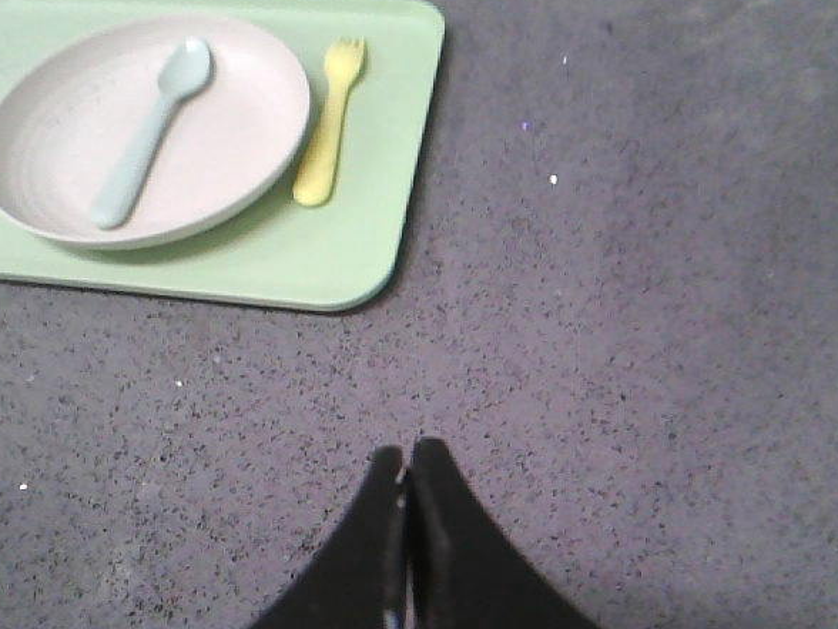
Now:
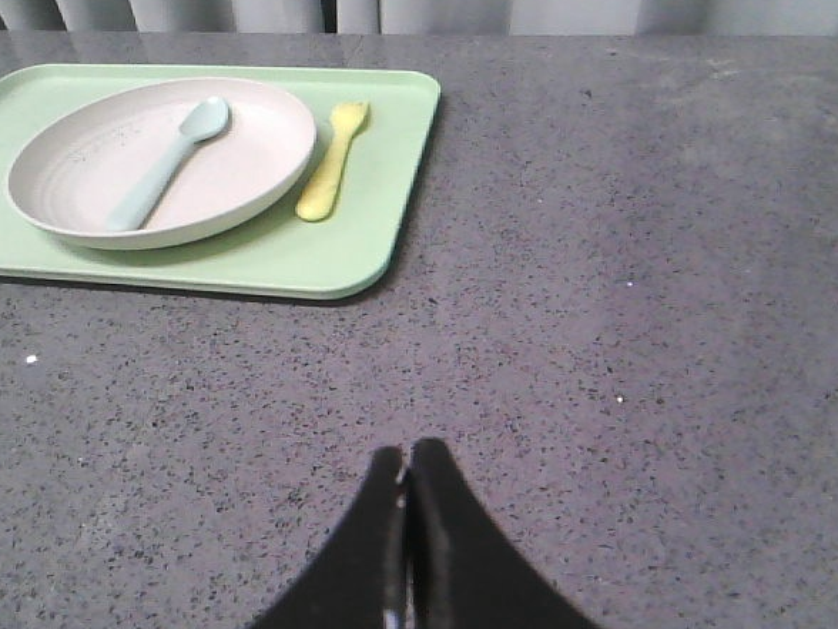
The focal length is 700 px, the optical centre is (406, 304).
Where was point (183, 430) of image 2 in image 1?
[192, 465]
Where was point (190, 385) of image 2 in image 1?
[195, 412]
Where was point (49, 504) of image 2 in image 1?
[65, 551]
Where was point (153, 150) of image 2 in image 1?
[131, 108]
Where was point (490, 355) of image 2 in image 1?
[501, 379]
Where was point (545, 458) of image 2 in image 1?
[555, 502]
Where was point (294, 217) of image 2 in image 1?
[290, 202]
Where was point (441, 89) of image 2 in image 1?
[445, 21]
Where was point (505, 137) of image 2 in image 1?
[516, 91]
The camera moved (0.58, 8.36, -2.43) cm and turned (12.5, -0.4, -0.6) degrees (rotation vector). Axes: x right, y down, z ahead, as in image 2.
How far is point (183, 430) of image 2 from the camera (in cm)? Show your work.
Same point in image 1: (192, 465)
Lens distortion: small
Corrected for the turn = (192, 465) rotated by (-12.5, 0.4, 0.6) degrees = (178, 634)
Shift in y = 634 - 430 = 204 px
Pixels from centre = 634 - 304 = 330 px
Depth = (focal length * move down - pixels from centre * move ahead) / shift = (700 * 8.36 - 330 * (-2.43)) / 204 = (5852 - (-801.9)) / 204 = 6653.9 / 204 = 32.6 cm
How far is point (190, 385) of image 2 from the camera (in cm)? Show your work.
Same point in image 1: (195, 412)
Lens distortion: small
Corrected for the turn = (195, 412) rotated by (-12.5, 0.4, 0.6) degrees = (186, 574)
Shift in y = 574 - 385 = 189 px
Pixels from centre = 574 - 304 = 270 px
Depth = (focal length * move down - pixels from centre * move ahead) / shift = (700 * 8.36 - 270 * (-2.43)) / 189 = (5852 - (-656.1)) / 189 = 6508.1 / 189 = 34.4 cm
